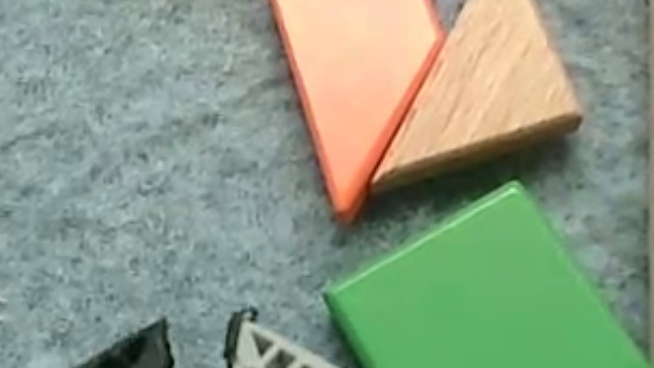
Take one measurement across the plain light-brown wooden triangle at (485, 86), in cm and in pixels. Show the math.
Physical size ≈ 2.3 cm
Edges: (436, 61), (567, 130)
Size in the image = sqrt((567 - 436)^2 + (130 - 61)^2) = 148 px
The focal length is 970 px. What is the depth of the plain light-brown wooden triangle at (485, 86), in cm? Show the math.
Depth = focal length * physical size / size in the image = 970 * 2.3 / 148 = 15.1 cm
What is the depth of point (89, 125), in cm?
17.7
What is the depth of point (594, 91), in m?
0.16
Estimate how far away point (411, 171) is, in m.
0.15
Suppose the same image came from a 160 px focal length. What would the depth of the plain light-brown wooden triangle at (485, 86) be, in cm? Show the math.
Depth = focal length * physical size / size in the image = 160 * 2.3 / 148 = 2.5 cm
